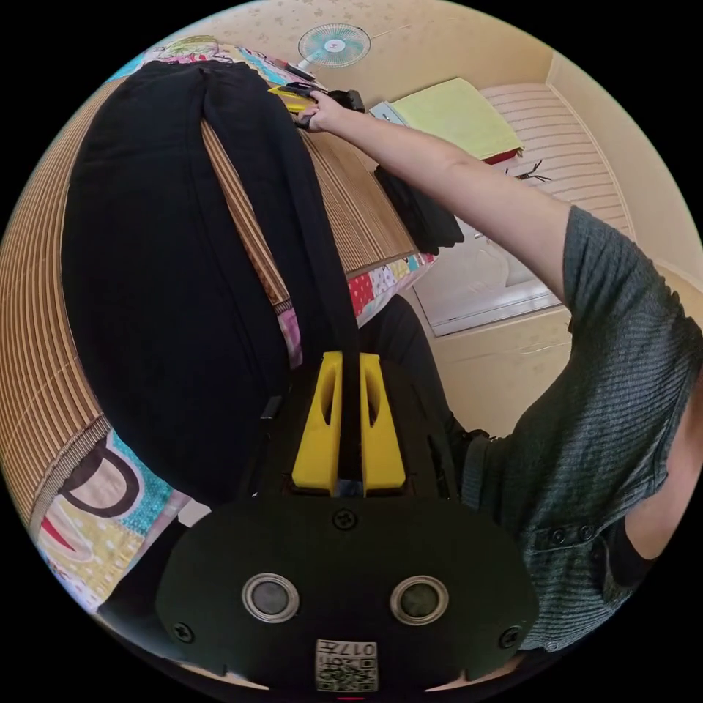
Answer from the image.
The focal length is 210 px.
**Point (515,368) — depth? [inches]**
about 37.1 inches

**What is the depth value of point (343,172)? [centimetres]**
about 43.8 centimetres

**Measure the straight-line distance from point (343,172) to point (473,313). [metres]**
about 2.508 metres

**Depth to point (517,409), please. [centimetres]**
about 73.9 centimetres

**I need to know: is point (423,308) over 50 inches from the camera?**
yes

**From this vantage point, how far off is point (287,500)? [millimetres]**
about 50 millimetres

